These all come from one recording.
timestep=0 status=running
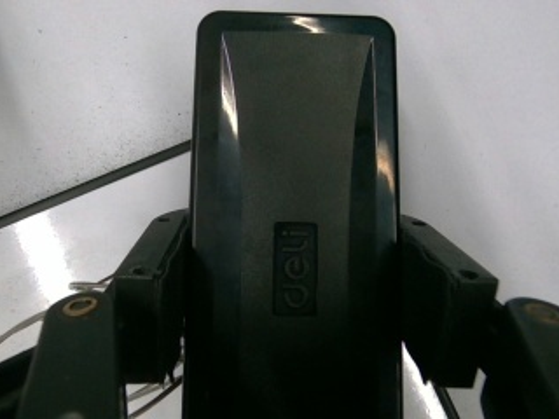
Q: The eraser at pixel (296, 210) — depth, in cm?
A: roughly 7.9 cm
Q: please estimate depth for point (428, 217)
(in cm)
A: roughly 13.0 cm
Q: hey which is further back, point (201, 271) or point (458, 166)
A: point (458, 166)
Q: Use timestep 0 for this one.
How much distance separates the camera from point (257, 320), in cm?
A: roughly 7.6 cm
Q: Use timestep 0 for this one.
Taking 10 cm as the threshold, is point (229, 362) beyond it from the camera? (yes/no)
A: no
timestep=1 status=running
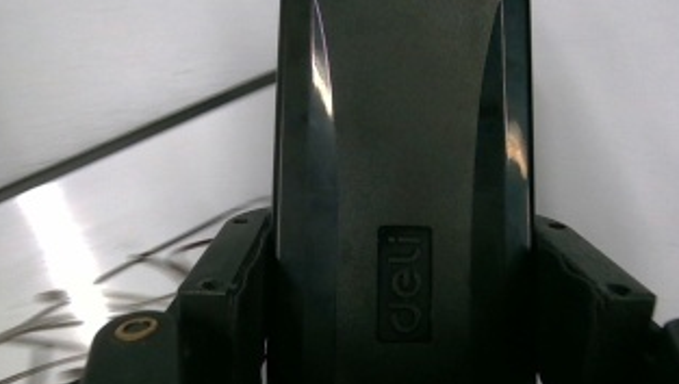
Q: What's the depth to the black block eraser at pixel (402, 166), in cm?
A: roughly 7.9 cm
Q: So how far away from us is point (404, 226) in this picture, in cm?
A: roughly 7.7 cm
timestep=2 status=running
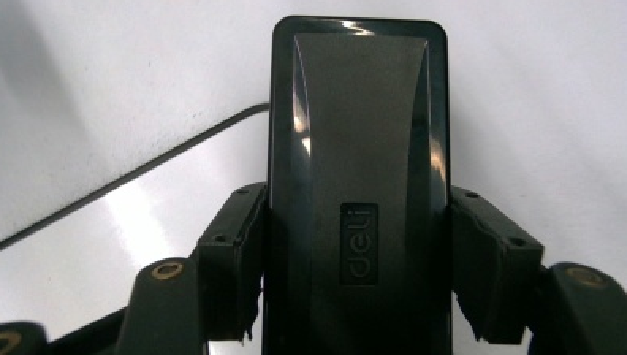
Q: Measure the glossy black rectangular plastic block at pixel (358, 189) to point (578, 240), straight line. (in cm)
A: roughly 11.5 cm
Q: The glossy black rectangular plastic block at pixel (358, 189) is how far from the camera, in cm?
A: roughly 7.9 cm
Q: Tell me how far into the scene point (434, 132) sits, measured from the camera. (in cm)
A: roughly 8.2 cm
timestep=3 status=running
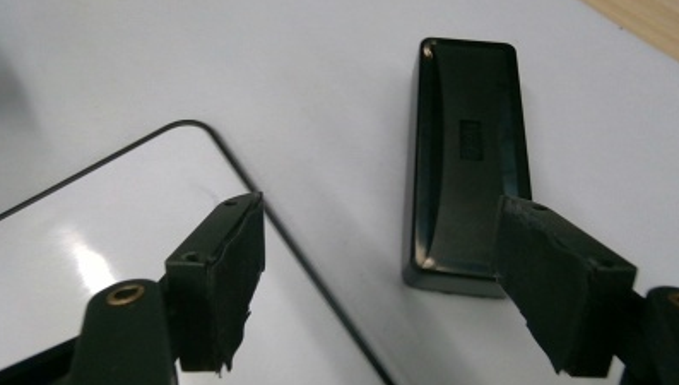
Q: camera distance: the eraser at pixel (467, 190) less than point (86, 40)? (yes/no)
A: yes
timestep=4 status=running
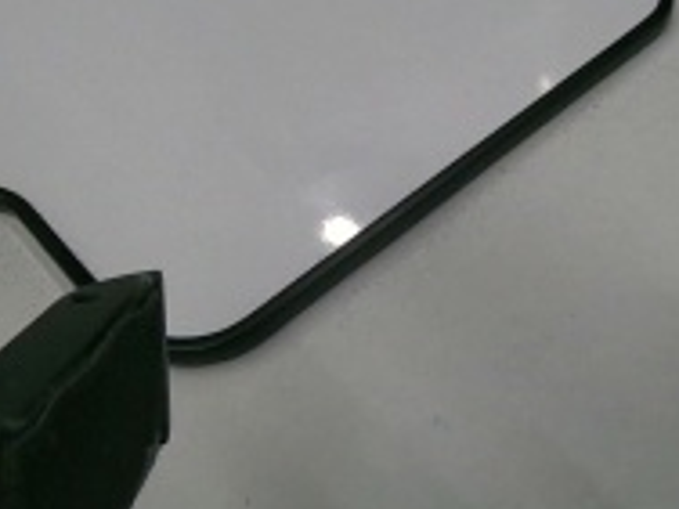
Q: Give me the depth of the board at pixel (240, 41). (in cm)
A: roughly 20.8 cm
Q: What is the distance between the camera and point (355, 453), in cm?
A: roughly 13.5 cm
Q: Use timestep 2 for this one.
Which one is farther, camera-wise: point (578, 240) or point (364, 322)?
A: point (578, 240)
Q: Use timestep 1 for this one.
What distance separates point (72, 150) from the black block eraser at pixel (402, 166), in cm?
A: roughly 8.2 cm
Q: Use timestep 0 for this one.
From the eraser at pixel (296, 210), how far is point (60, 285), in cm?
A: roughly 7.6 cm
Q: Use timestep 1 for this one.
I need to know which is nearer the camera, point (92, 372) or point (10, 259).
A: point (92, 372)
